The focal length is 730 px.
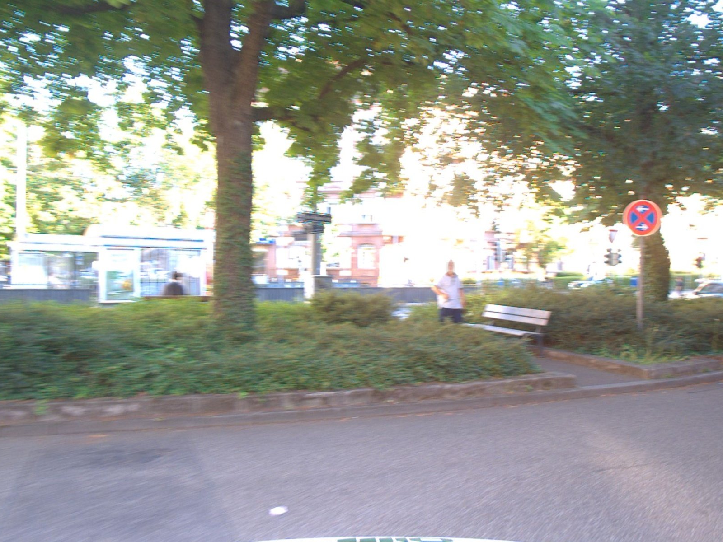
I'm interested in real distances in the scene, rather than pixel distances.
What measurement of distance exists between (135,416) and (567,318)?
860cm

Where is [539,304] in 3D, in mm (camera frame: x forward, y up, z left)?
(14409, -626, -3516)

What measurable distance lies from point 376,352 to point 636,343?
532cm

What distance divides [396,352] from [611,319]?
5.19m

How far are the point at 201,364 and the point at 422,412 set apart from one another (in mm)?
2597

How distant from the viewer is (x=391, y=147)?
16096 millimetres

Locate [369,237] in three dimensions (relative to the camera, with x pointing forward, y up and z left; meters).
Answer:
(62.96, 2.72, -0.72)

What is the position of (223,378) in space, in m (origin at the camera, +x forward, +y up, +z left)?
(8.25, -1.16, 1.56)

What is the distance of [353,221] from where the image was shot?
209ft

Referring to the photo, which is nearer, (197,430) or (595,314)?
(197,430)

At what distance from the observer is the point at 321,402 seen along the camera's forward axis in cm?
827

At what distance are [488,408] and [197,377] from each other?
11.2 feet

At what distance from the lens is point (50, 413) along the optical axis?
743cm

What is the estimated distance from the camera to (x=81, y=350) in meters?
8.06

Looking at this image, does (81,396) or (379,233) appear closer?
(81,396)

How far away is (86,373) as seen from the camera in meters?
8.10

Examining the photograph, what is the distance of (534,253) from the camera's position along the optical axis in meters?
70.5

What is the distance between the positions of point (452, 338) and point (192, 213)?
38288mm

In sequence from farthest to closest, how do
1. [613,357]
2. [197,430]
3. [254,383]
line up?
[613,357] > [254,383] > [197,430]

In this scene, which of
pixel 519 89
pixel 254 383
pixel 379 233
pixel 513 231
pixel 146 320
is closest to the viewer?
pixel 254 383

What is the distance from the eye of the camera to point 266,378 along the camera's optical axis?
8425mm

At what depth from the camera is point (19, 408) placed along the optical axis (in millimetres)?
7396

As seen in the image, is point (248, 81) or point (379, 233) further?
point (379, 233)
